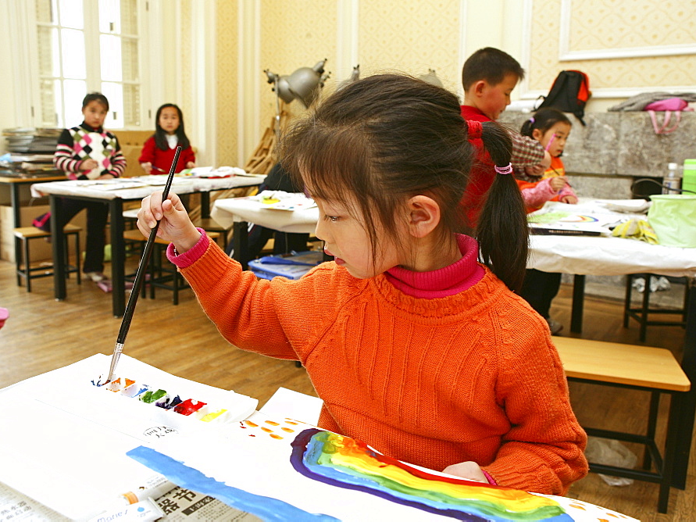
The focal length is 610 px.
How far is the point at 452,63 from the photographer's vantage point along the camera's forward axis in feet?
16.9

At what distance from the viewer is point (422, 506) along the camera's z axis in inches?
21.6

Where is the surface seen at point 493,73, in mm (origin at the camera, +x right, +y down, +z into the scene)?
(589, -758, 2471)

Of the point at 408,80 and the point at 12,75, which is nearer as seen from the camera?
the point at 408,80

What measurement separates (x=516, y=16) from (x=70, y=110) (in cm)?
377

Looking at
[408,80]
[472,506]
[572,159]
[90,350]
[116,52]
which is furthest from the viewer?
[116,52]

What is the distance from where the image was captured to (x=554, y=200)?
309 cm

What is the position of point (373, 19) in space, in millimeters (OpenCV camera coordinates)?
(237, -2213, 5602)

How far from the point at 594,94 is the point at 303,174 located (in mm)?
4267

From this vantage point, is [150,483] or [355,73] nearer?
[150,483]

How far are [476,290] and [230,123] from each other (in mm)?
5728

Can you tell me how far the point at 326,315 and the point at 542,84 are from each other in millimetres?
4328

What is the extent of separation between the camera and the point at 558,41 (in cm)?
459

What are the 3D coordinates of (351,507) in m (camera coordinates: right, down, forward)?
(0.00, 0.22, 0.54)

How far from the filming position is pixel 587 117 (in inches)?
167

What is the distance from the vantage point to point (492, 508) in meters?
0.56

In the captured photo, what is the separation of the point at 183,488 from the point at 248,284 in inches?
14.5

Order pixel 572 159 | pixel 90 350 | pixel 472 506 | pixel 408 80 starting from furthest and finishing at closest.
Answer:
1. pixel 572 159
2. pixel 90 350
3. pixel 408 80
4. pixel 472 506

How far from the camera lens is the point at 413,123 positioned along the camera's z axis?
29.8 inches

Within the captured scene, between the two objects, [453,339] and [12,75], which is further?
[12,75]

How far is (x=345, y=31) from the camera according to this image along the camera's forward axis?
18.9 ft

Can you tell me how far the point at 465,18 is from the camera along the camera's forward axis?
500 centimetres

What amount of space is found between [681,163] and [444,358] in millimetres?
3894
